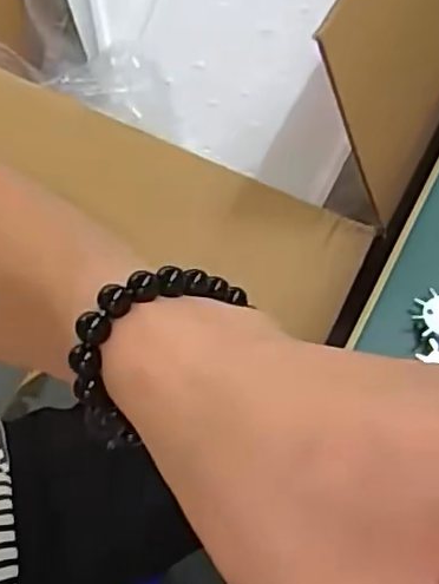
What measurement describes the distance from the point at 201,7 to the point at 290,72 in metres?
0.119

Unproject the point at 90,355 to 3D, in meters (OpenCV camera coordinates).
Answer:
(-0.036, 0.018, 0.195)

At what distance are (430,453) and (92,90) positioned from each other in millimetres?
592

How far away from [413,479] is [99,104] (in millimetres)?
584

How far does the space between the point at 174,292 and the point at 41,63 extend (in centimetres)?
67.9

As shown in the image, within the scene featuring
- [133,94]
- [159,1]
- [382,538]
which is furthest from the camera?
[159,1]

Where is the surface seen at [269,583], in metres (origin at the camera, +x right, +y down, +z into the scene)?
(0.011, 0.064, 0.147)

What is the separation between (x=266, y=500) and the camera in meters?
0.144

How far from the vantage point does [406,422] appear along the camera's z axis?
139 mm

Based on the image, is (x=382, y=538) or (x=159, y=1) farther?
(x=159, y=1)

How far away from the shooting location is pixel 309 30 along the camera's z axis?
662 mm

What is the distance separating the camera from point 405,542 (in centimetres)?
13.2

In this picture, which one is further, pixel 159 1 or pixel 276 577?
pixel 159 1

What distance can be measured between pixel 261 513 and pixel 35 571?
0.400 m

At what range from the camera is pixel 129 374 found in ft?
0.592

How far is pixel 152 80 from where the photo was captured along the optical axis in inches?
25.36

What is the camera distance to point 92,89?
65.9cm

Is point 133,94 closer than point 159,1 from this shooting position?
Yes

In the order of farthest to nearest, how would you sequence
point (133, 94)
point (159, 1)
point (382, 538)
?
point (159, 1) > point (133, 94) > point (382, 538)

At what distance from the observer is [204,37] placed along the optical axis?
2.322 ft

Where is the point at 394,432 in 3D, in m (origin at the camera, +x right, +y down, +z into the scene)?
(0.037, 0.029, 0.139)

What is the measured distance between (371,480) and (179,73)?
64.2 cm

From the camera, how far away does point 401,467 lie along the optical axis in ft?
0.439
